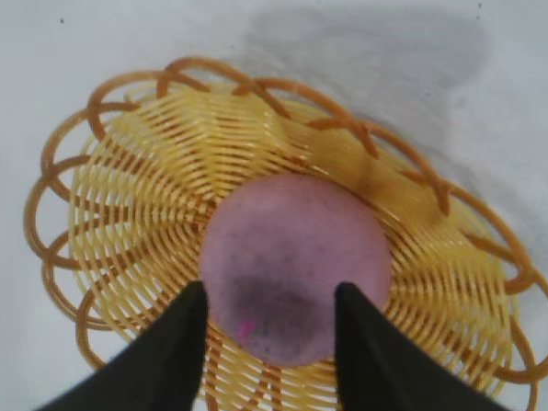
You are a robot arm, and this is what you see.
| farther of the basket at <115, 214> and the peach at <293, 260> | The basket |
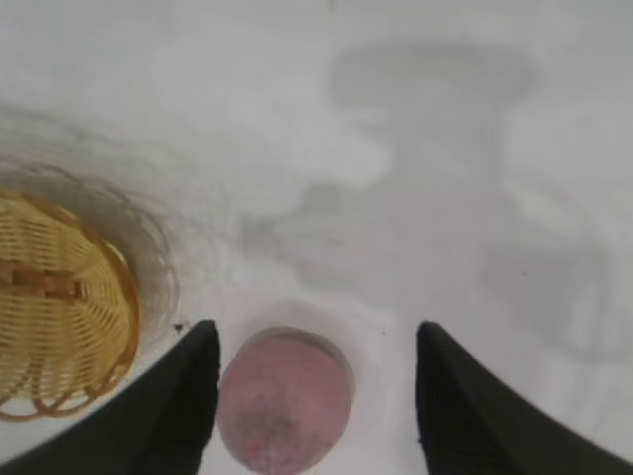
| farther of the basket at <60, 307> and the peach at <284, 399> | The basket |
